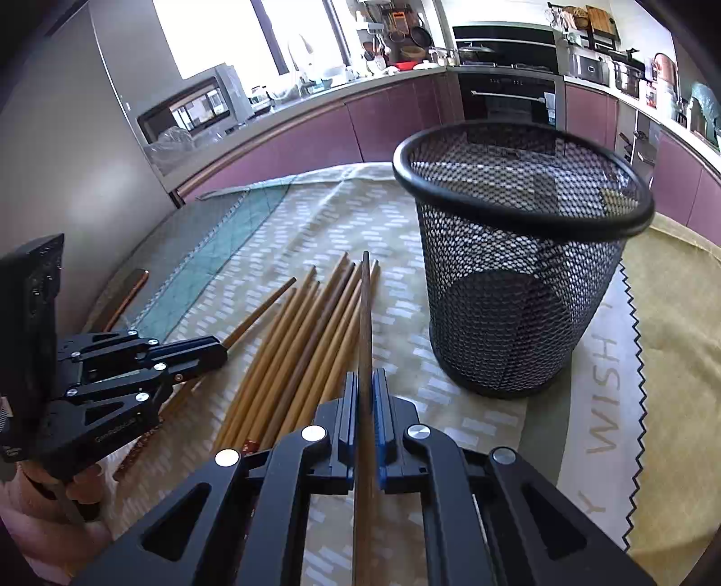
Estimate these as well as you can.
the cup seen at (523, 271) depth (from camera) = 0.061 meters
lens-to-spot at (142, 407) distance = 0.098 meters
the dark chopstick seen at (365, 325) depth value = 0.143 meters
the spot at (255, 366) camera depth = 0.160 meters
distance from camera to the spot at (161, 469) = 0.127 meters
